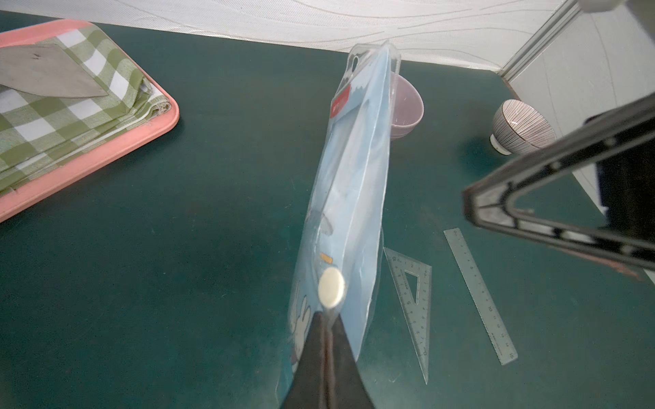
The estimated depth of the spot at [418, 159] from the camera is 0.379 metres.
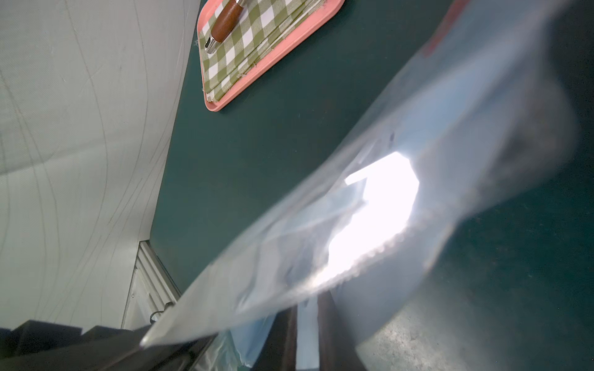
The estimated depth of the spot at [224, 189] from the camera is 0.377 metres.
